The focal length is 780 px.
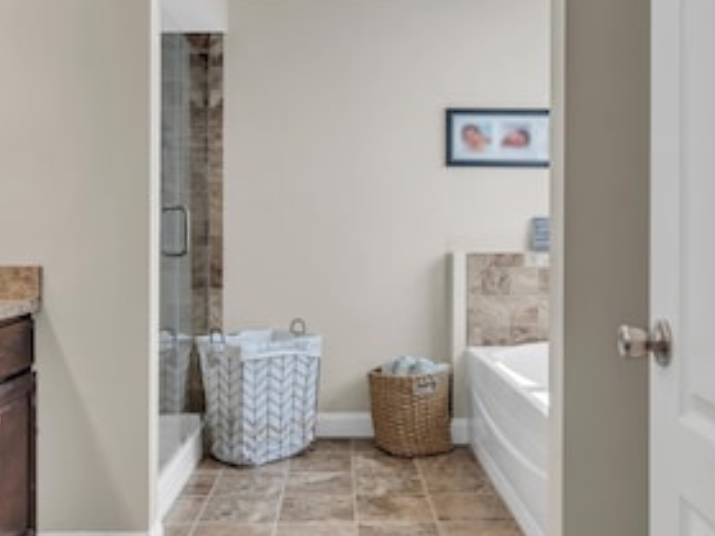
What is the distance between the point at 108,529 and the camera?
2.62m

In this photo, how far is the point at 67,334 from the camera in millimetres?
2571

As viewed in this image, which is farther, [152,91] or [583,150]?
[152,91]

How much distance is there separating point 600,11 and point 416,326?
2.62m

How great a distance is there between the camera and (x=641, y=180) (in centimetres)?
204

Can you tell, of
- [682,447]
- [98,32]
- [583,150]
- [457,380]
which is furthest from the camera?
[457,380]

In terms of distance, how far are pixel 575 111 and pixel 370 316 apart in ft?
8.28

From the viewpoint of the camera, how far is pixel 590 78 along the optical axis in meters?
2.01

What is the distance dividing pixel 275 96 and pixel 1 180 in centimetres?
205

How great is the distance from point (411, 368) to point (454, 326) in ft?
1.16

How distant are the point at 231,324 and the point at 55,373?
1839 millimetres

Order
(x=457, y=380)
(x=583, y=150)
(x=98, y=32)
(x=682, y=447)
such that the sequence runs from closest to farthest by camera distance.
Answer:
(x=682, y=447) → (x=583, y=150) → (x=98, y=32) → (x=457, y=380)

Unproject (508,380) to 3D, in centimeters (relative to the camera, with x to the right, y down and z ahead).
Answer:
(66, 49, 347)

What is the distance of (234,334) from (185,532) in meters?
1.49

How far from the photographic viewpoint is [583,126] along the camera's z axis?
6.62 feet

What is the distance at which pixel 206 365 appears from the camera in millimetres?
3906

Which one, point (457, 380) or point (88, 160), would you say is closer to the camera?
point (88, 160)

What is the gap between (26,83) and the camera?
2515 millimetres

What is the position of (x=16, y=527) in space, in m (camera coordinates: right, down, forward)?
(-1.06, 0.80, 2.43)

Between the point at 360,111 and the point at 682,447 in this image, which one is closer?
the point at 682,447

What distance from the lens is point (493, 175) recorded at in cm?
438

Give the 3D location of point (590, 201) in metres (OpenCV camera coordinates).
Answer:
(0.60, -0.18, 2.03)

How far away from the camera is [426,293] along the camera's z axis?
14.5 ft
